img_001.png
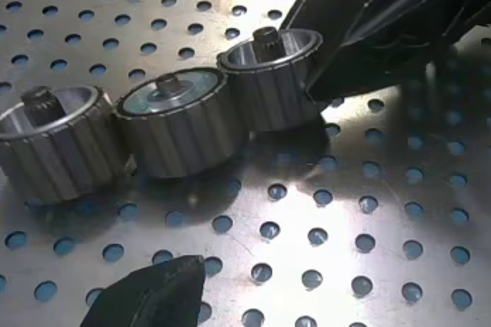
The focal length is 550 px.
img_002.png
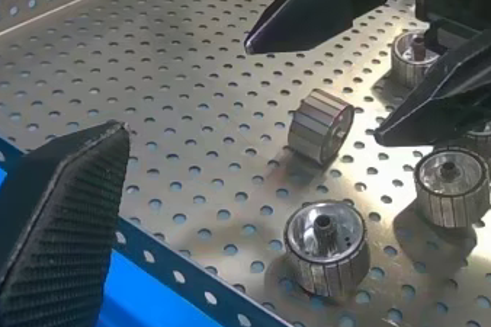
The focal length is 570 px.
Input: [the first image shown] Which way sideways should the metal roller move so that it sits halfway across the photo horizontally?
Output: Right
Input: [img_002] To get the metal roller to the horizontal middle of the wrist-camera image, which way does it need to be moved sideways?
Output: Left
